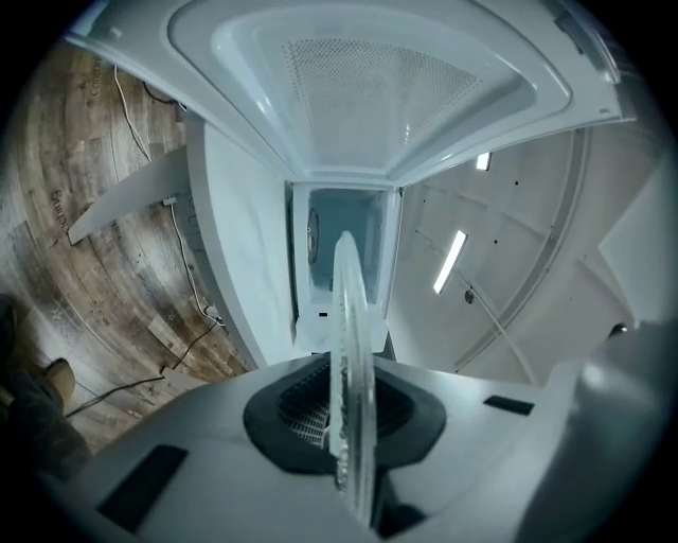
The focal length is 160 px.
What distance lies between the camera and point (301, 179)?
0.932 feet

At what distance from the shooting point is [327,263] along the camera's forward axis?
63.0 centimetres

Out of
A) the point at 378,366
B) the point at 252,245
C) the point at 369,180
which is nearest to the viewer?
the point at 378,366

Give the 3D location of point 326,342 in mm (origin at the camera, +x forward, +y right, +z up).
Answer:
(390, -37, -177)

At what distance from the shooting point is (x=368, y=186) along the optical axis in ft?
1.01

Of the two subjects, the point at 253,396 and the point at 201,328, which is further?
the point at 201,328

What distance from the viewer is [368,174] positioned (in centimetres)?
25.9

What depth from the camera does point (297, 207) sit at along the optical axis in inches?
12.40

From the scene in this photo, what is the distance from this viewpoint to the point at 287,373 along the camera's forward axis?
7.4cm

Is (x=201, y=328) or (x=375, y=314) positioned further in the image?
(x=201, y=328)

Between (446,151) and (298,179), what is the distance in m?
0.26

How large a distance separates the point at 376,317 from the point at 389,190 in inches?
12.28

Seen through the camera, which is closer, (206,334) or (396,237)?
(396,237)

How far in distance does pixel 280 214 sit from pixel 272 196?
4.9 cm

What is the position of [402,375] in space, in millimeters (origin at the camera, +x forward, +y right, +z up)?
(70, 31, -52)

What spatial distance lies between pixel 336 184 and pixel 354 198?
264 mm

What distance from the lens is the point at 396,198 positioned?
0.32m

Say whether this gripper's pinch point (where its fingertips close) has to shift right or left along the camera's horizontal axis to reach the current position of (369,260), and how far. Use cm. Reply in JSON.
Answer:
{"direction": "right", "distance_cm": 9.1}

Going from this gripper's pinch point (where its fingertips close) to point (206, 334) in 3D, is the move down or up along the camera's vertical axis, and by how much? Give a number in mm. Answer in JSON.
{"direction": "down", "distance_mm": 355}

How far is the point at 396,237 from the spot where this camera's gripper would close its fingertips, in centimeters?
29.3

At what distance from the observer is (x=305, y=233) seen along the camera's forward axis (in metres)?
0.33

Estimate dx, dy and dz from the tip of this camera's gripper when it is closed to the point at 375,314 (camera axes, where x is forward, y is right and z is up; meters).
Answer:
(0.299, 0.082, -0.056)

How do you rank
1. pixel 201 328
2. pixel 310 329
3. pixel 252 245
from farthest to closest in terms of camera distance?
pixel 201 328 > pixel 310 329 > pixel 252 245

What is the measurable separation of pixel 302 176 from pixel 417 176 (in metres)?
0.20

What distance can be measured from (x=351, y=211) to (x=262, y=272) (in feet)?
1.40

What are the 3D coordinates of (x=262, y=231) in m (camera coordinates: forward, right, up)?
(0.241, -0.129, 0.067)

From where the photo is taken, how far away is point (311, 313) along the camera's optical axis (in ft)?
1.31
